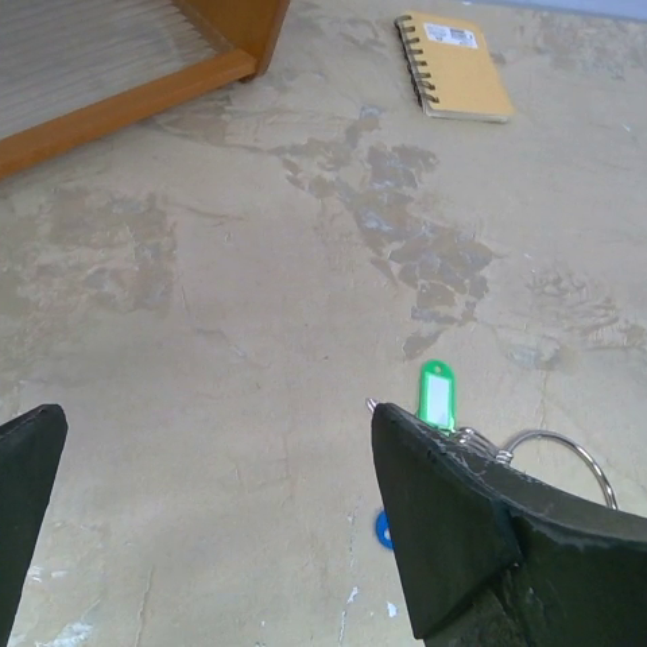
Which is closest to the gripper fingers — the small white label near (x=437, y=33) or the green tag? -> The green tag.
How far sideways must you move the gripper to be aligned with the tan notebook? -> Right 7.2 inches.
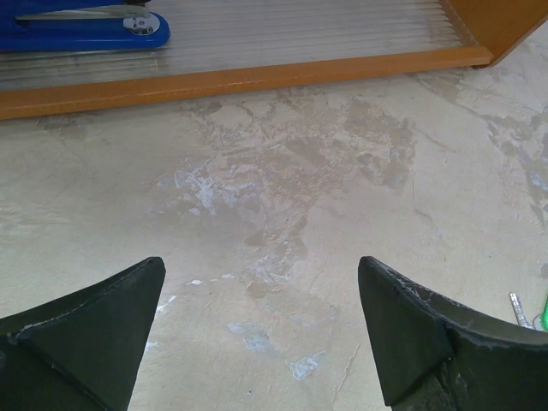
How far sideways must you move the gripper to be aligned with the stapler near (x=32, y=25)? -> Left 7.0 inches.
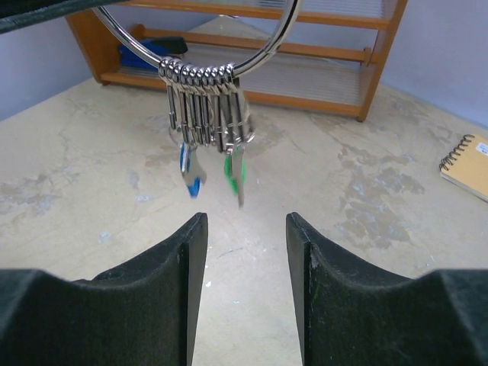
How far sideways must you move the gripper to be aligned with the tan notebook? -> Right 12.0 inches.
